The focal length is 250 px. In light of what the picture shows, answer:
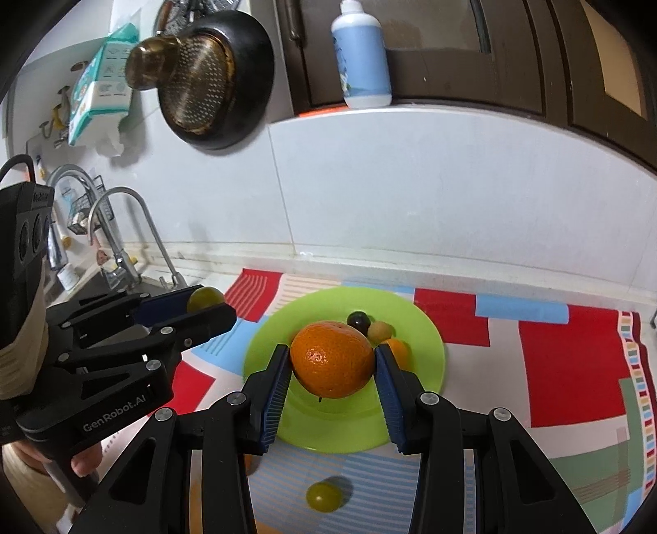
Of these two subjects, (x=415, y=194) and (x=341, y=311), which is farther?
(x=341, y=311)

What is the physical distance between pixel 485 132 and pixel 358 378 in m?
0.269

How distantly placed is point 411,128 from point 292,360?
25.6cm

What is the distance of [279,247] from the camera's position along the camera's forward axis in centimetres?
40.0

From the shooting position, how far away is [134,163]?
39.8cm

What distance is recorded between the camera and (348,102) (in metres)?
0.250

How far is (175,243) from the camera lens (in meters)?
0.503

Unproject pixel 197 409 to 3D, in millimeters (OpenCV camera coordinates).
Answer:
(-156, 147, 235)

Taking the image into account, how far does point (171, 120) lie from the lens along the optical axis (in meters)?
0.265

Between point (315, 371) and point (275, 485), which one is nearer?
point (315, 371)

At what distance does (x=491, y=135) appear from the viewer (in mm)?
197

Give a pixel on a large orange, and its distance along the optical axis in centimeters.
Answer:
(332, 359), 10.4 centimeters

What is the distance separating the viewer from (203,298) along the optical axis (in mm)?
152

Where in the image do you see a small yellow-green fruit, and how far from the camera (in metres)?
[324, 496], 0.142 metres

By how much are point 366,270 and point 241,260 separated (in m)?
0.227

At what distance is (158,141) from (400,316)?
1.699 ft

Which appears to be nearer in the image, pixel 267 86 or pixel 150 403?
pixel 150 403

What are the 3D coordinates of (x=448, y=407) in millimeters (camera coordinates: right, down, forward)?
(38, 41, 70)

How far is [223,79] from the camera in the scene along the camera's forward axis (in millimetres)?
207

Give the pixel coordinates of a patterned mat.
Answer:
(571, 370)
